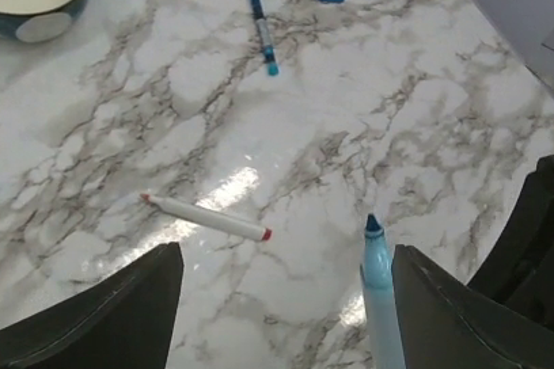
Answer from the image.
To put the red-tipped white pen at (192, 213) at the image centre by turning the camera, should the camera turn right or left?
(A) left (B) right
(A) left
Pushing the red-tipped white pen at (192, 213) from its left side in the image, would it travel toward the edge or the middle of the photo?
(A) the middle (B) the edge
(A) the middle
